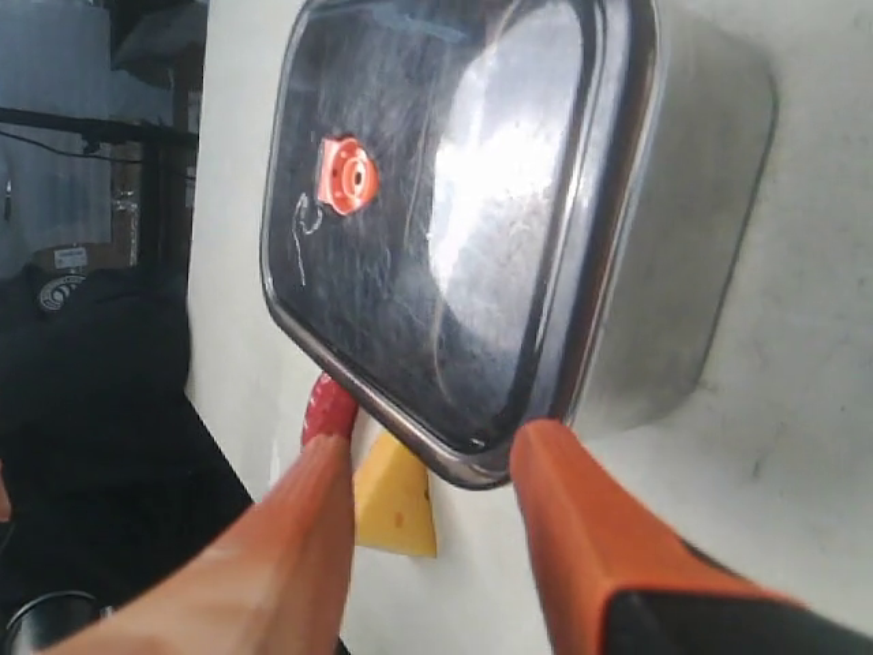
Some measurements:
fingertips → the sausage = 11.9 inches
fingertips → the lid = 3.6 inches
